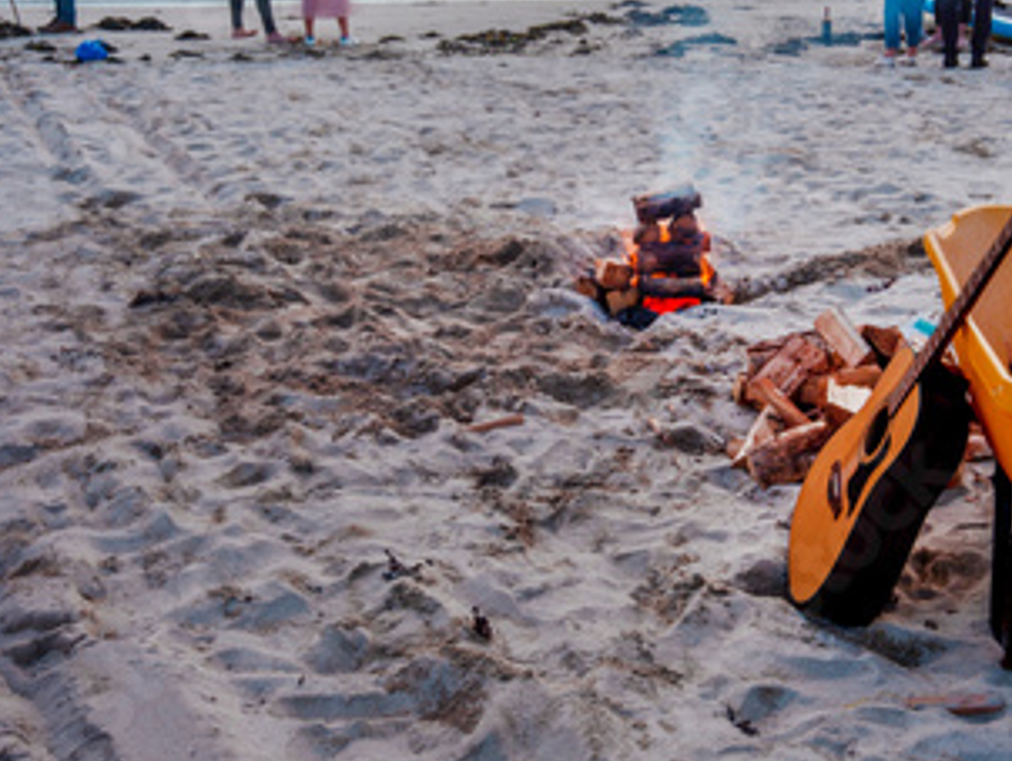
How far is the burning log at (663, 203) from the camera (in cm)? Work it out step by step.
Edge pixels: (634, 210), (701, 197)
True size: about 32.8 cm
Apparent size = sqrt((701 - 634)^2 + (210 - 197)^2) = 68 px
Focal length: about 1180 px
Distance = focal length * true size / apparent size = 1180 * 32.8 / 68 = 569.2 cm
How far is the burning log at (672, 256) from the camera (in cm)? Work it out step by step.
Edge pixels: (636, 253), (709, 251)
True size: about 35.0 cm
Apparent size = sqrt((709 - 636)^2 + (253 - 251)^2) = 73 px
Distance = focal length * true size / apparent size = 1180 * 35.0 / 73 = 565.8 cm
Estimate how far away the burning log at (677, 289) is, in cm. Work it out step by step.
Edge pixels: (638, 287), (708, 287)
True size: about 33.0 cm
Apparent size = 708 - 638 = 70 px
Distance = focal length * true size / apparent size = 1180 * 33.0 / 70 = 556.3 cm
